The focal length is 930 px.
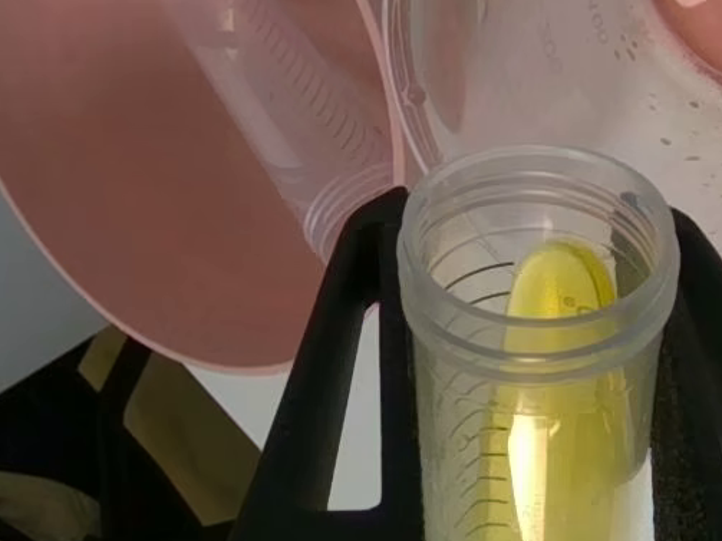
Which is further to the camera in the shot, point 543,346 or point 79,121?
point 79,121

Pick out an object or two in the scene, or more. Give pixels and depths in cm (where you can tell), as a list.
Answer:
- pink bowl (111, 105): 29.4 cm
- empty clear tube (269, 85)

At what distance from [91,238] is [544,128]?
138 millimetres

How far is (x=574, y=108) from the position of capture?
9.77 inches

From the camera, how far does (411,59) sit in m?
0.148

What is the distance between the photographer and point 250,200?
0.974 feet

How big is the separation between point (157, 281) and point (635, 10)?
15.5 cm

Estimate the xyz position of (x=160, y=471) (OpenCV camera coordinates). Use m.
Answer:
(-0.231, 0.233, 1.105)

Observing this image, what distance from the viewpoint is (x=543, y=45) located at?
0.245 metres

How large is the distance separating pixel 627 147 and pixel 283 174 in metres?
0.092

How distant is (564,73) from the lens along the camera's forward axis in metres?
0.245

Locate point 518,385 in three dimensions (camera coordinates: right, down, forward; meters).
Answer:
(0.018, 0.013, 0.102)

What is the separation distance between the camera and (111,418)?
110.6cm

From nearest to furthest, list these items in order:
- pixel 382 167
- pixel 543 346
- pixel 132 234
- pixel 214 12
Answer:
pixel 543 346 < pixel 382 167 < pixel 214 12 < pixel 132 234

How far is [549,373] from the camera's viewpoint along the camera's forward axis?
0.101m

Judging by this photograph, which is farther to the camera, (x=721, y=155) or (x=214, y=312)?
(x=214, y=312)

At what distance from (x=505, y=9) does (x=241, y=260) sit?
108 mm

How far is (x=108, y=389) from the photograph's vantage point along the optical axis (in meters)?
1.143
